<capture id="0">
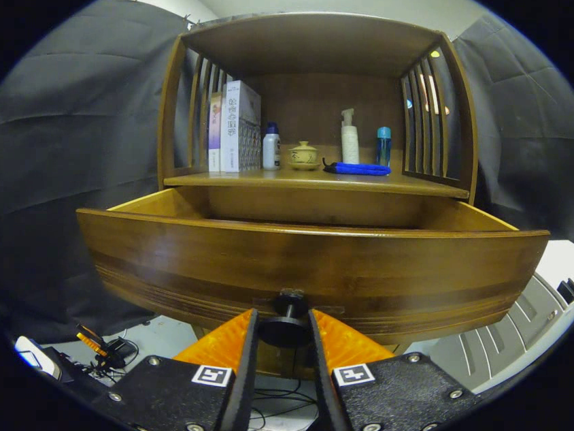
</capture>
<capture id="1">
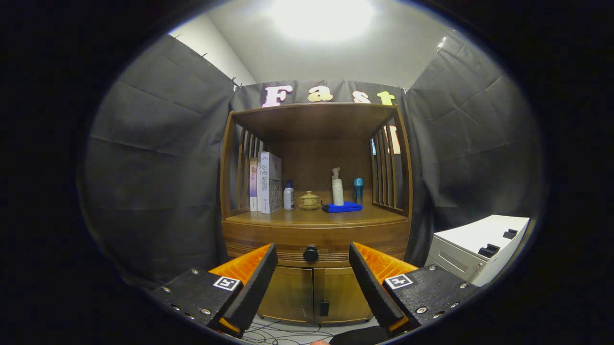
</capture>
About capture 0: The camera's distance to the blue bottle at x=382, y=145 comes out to 50.5 cm.
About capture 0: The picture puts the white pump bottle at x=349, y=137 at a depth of 52.3 cm.
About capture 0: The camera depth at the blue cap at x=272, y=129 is 50.7 cm.
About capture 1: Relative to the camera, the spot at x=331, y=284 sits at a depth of 34.9 cm.
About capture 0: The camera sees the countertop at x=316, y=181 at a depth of 31.3 cm.
